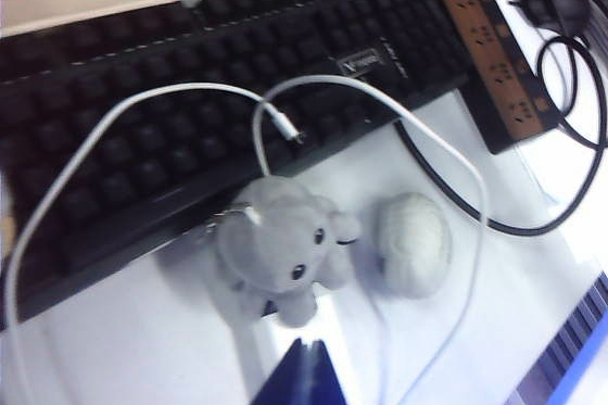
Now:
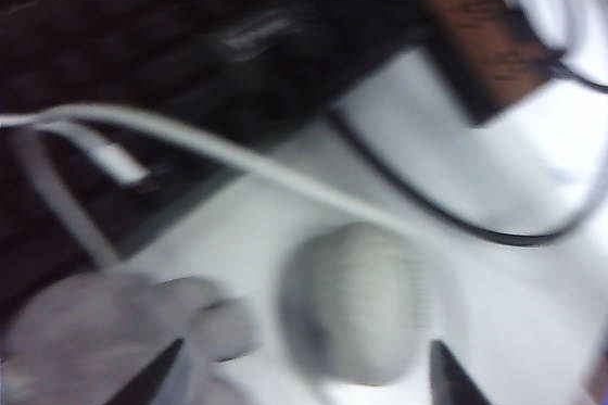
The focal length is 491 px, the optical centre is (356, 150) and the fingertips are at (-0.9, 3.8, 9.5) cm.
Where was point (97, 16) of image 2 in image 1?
[278, 35]
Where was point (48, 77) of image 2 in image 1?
[252, 67]
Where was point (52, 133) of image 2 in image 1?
[253, 100]
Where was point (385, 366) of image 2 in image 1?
[428, 280]
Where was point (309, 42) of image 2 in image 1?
[392, 73]
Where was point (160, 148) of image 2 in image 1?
[304, 122]
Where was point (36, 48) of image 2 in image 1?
[246, 48]
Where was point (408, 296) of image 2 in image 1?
[443, 239]
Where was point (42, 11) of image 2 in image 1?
[251, 25]
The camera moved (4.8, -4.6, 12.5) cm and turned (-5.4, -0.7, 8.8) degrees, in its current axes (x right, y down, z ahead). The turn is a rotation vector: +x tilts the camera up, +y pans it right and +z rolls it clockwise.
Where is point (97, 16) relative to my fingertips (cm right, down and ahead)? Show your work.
In image 1: (278, 35)
Lens distortion: small
Without the rotation = (278, 35) rotated by (5.4, 0.7, -8.8) degrees = (262, -1)
Disparity in x = 262 - 97 = 165 px
Pixels from centre = 262 - 356 = -94 px
Depth = (focal length · move right - pixels from centre · move ahead) / disparity = (491 · 4.8 - (-94) · 12.5) / 165 = (2356.8 - (-1175)) / 165 = 3531.8 / 165 = 21.4 cm
Right of the camera = (x - centre x) · depth / focal length = (97 - 356) · 21.4 / 491 = -11.3 cm
Down from the camera = (y - centre y) · depth / focal length = (16 - 150) · 21.4 / 491 = -5.8 cm
Offset = (right, down, depth) - fingertips = (-11.3, -5.8, 21.4) - (-0.9, 3.8, 9.5) = (-10.4, -9.6, 11.9) cm
Between the fingers? no
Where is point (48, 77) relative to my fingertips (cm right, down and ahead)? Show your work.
In image 1: (252, 67)
Lens distortion: small
Without the rotation = (252, 67) rotated by (5.4, 0.7, -8.8) degrees = (241, 36)
Disparity in x = 241 - 48 = 193 px
Pixels from centre = 241 - 356 = -115 px
Depth = (focal length · move right - pixels from centre · move ahead) / disparity = (491 · 4.8 - (-115) · 12.5) / 193 = (2356.8 - (-1437.5)) / 193 = 3794.3 / 193 = 19.7 cm
Right of the camera = (x - centre x) · depth / focal length = (48 - 356) · 19.7 / 491 = -12.4 cm
Down from the camera = (y - centre y) · depth / focal length = (77 - 150) · 19.7 / 491 = -2.9 cm
Offset = (right, down, depth) - fingertips = (-12.4, -2.9, 19.7) - (-0.9, 3.8, 9.5) = (-11.5, -6.7, 10.2) cm
Between the fingers? no
